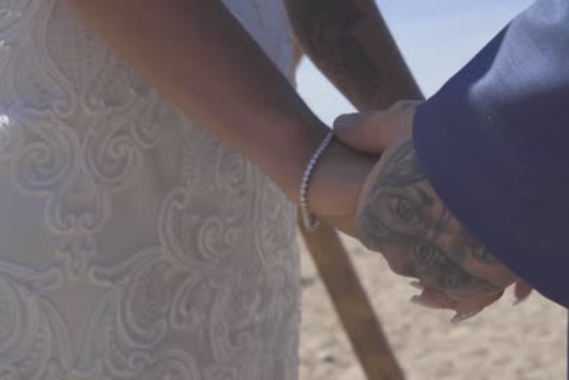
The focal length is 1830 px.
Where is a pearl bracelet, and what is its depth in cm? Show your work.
Location: (305, 184)
Edges: (306, 229), (329, 131)
Span in pixels = √((329 - 306)² + (229 - 131)²) = 101 px
Real span ≈ 6.6 cm
Distance from the camera = focal length × real span / span in pixels = 1830 × 6.6 / 101 = 119.6 cm
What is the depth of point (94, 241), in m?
1.242
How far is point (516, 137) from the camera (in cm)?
107.2
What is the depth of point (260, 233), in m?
1.350
